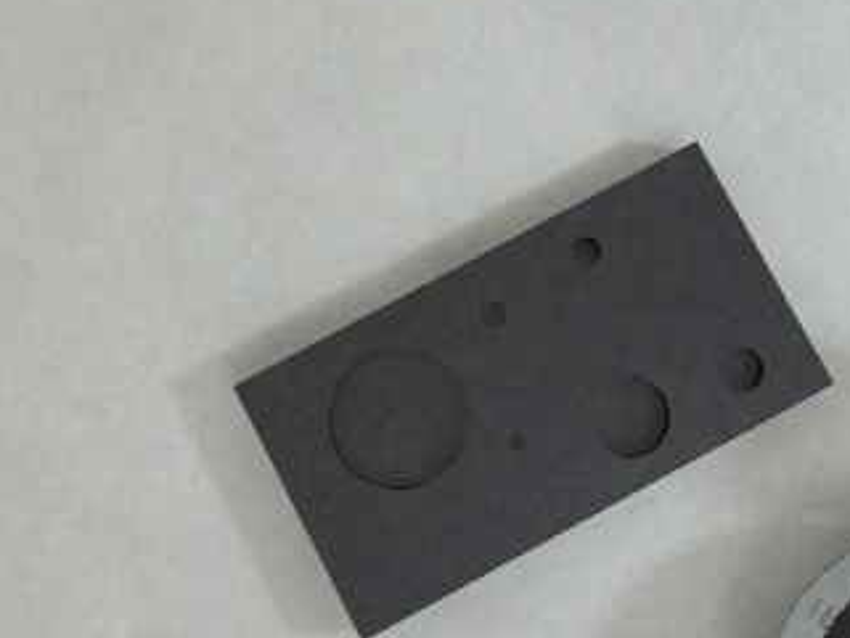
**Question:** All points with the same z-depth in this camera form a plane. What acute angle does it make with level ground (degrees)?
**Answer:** 4

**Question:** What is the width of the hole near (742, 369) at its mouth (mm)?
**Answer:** 11

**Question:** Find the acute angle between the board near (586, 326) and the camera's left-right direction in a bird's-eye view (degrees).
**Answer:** 28

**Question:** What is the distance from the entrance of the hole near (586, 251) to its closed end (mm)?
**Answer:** 8

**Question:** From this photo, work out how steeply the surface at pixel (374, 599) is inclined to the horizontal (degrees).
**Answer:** 0

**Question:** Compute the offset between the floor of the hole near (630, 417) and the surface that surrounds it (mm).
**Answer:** 7

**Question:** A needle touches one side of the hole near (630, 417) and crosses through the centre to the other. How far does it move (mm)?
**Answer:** 20

